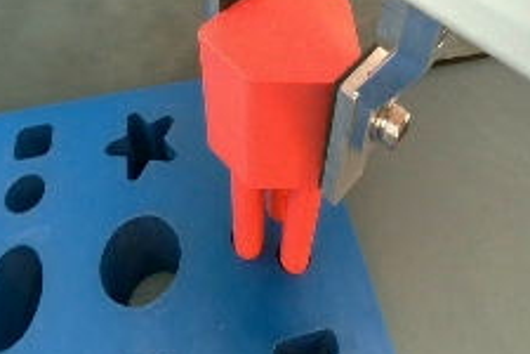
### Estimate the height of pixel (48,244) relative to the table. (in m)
0.049

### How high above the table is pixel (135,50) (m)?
0.038

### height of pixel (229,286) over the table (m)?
0.049

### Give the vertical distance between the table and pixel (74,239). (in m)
0.049

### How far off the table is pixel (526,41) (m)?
0.188

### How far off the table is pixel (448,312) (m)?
0.000

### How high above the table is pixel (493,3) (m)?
0.190

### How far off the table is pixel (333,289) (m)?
0.049

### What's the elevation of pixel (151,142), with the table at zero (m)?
0.037

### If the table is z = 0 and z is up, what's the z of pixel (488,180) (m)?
0.000

